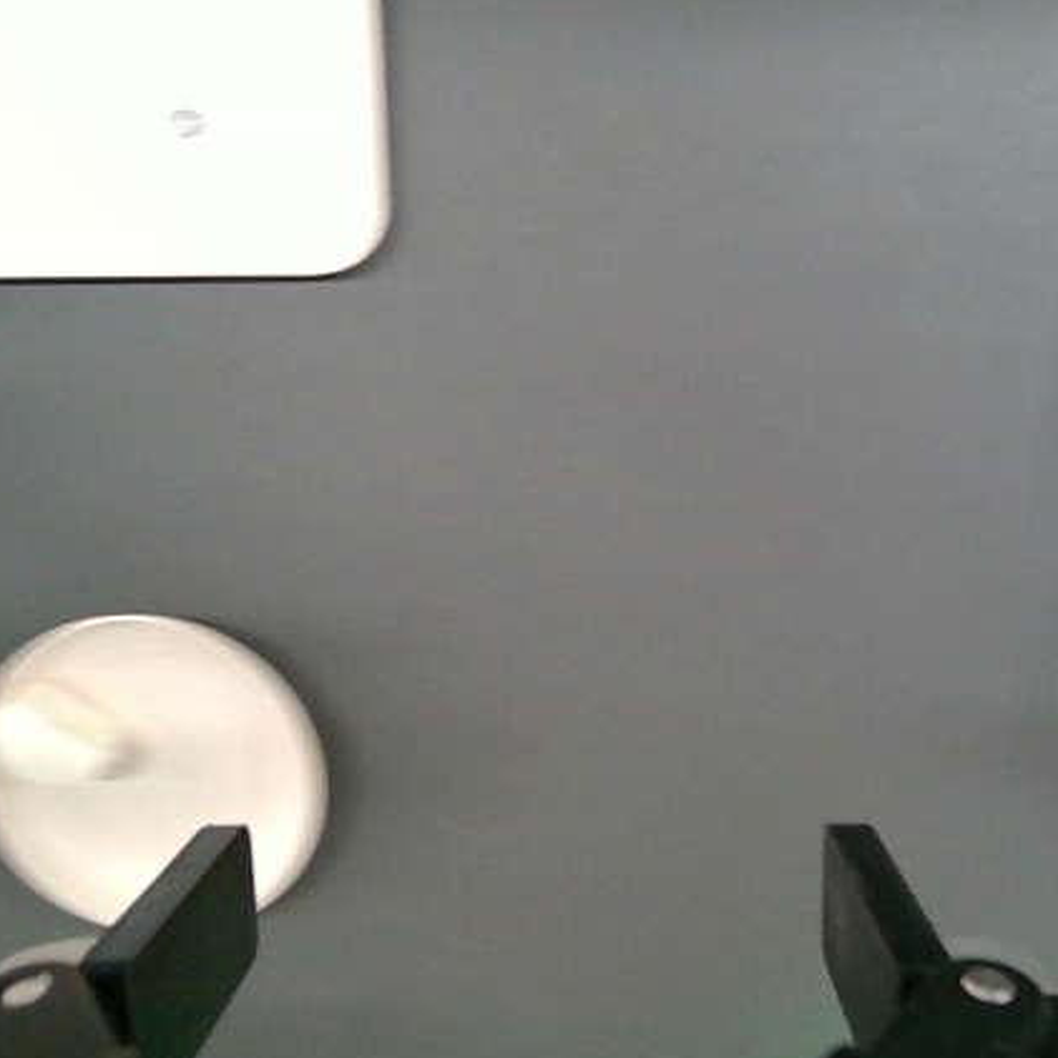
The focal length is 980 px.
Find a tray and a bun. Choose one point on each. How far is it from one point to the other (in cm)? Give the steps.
Tray: pixel (91, 89), depth ≈ 50.5 cm
Bun: pixel (54, 730), depth ≈ 53.4 cm
Gap across the image ≈ 34.4 cm
Depth gap = 53.4 - 50.5 = 2.9 cm
Straight-line distance = √(gap across the image² + depth gap²) = √(34.4² + 2.9²) = 34.5 cm
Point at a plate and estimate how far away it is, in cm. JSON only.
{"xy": [189, 777], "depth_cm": 57.4}
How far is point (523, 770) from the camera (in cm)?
57.9
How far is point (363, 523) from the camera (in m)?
0.551
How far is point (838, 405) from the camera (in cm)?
53.6
